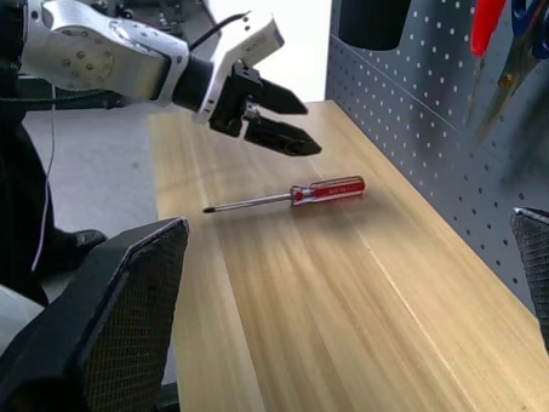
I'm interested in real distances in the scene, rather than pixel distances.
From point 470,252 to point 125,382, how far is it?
1.476 feet

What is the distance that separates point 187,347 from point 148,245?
1.038ft

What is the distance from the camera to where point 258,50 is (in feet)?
1.37

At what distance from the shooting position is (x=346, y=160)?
61.9 centimetres

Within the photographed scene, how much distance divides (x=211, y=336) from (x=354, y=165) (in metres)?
0.31

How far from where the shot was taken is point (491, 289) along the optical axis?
423 millimetres

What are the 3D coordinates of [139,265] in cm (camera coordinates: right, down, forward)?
(-2.1, 0.9, 7.7)

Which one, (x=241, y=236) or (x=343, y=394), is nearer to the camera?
(x=343, y=394)

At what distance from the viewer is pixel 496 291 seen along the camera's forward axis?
41.9 cm

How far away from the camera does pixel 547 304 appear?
8.7 centimetres

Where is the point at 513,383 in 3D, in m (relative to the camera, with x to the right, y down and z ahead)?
(0.175, 0.130, 0.338)

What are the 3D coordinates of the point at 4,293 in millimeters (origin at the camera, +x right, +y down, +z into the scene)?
(-213, 70, 392)

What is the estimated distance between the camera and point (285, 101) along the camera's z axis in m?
0.46

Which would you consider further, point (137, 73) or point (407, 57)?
point (407, 57)

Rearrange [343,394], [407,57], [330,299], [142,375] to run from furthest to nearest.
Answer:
[407,57] → [330,299] → [343,394] → [142,375]

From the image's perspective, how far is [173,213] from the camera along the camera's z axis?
0.52 metres

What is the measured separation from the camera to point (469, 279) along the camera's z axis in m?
0.43

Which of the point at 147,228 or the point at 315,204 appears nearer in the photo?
the point at 147,228

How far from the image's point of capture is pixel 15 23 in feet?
1.14

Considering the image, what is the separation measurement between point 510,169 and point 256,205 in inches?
10.47

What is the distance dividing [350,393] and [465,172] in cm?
23.9

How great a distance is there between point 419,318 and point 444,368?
52 millimetres

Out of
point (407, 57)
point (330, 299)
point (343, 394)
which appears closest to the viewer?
point (343, 394)
